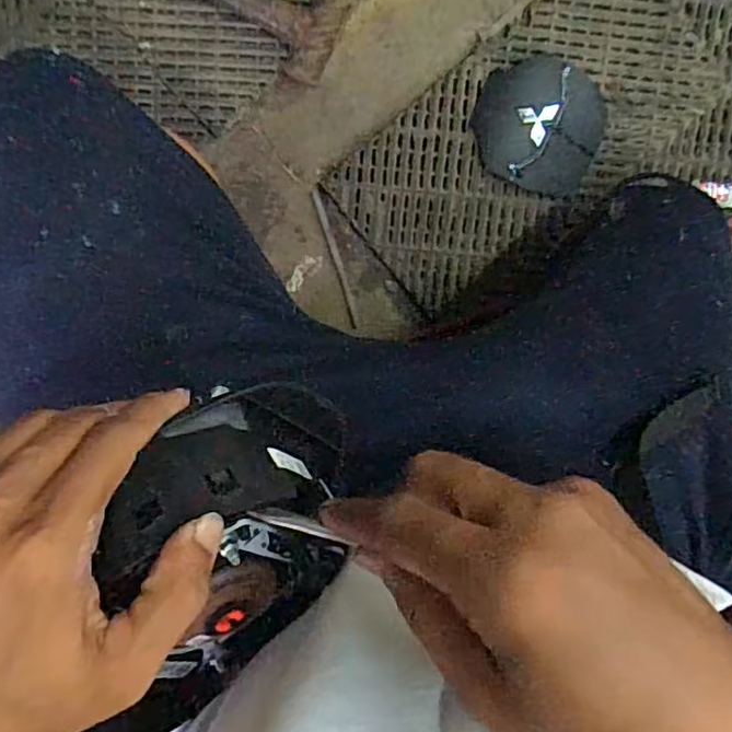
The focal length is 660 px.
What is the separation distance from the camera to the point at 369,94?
68.5 centimetres

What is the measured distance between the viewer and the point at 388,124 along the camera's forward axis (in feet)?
2.229

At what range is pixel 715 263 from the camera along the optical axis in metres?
0.531

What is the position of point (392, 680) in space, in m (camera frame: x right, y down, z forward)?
(0.011, 0.130, 0.277)

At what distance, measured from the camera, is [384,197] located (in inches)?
27.18

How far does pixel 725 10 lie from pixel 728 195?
190mm

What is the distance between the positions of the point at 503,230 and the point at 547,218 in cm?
4.8

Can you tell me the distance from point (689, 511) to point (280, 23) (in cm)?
55.6

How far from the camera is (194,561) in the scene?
0.250 meters

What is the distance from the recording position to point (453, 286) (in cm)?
71.8

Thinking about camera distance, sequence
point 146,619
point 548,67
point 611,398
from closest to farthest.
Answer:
point 146,619 < point 611,398 < point 548,67

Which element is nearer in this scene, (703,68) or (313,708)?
(313,708)

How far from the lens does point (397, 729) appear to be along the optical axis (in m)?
0.261

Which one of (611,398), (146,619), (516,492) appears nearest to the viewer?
(516,492)

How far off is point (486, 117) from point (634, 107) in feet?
0.519

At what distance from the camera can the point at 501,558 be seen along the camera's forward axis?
19.6 centimetres

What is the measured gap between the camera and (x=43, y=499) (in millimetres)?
230

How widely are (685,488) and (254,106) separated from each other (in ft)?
1.753

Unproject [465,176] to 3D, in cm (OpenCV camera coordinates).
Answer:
(10.6, -20.2, 69.4)

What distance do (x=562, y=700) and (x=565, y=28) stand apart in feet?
2.191

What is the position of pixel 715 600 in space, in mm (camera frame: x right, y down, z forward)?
(223, 149, 428)

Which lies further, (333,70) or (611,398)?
(333,70)

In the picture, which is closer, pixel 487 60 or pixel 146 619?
pixel 146 619
